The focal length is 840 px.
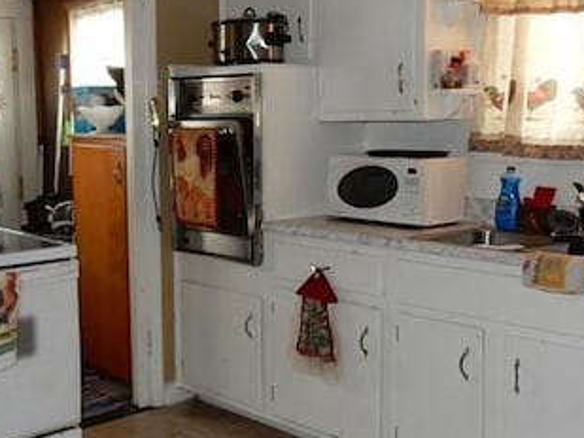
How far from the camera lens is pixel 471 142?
11.7 feet

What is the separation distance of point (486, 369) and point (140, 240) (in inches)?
70.5

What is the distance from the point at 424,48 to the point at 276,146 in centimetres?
73

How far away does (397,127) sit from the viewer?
12.6ft

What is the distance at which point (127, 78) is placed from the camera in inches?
155

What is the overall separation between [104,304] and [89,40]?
1674mm

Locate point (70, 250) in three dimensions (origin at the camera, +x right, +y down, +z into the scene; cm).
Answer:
(-79, 11, 296)

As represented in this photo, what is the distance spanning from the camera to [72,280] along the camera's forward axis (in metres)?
2.99

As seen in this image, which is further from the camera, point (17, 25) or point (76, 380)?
point (17, 25)

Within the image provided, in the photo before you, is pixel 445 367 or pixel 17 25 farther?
pixel 17 25

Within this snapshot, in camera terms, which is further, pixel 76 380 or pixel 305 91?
pixel 305 91

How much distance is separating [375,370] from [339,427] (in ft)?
1.05

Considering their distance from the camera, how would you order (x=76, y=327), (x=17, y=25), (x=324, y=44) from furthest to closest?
1. (x=17, y=25)
2. (x=324, y=44)
3. (x=76, y=327)

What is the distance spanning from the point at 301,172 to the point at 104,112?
1.45 metres

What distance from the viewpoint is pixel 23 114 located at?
5555 mm

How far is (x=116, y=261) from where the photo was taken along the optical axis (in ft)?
13.9

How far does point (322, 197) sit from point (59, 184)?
97.7 inches

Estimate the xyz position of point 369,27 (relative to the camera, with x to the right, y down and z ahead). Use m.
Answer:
(0.32, -0.79, 3.50)

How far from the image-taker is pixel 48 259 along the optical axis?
9.55ft

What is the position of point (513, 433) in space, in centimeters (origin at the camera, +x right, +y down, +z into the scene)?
(74, 72, 286)

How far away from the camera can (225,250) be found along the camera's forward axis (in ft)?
12.3

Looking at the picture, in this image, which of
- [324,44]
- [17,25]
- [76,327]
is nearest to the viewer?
[76,327]

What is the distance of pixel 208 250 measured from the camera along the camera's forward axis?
3.84m
